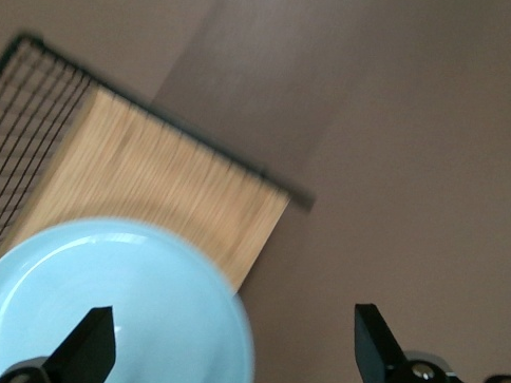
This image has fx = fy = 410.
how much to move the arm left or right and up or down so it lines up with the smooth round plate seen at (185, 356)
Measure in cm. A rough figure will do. 4 cm to the left; 7 cm down
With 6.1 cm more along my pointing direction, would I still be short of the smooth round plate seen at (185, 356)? Yes
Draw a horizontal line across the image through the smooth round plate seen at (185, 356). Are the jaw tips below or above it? Above
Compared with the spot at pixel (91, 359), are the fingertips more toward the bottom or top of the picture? Top
